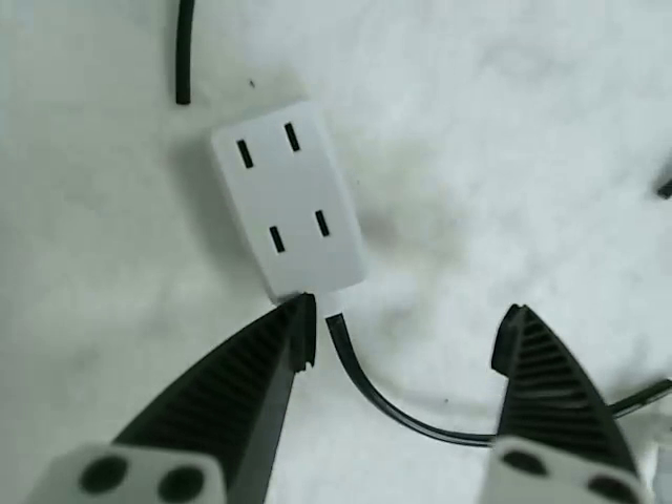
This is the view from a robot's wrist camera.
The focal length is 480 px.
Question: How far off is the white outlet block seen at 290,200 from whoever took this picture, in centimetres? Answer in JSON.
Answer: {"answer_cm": 11.6}

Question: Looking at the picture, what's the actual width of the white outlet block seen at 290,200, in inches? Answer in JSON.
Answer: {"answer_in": 1.1}

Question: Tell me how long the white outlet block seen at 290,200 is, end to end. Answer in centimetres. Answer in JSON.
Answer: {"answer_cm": 4.5}

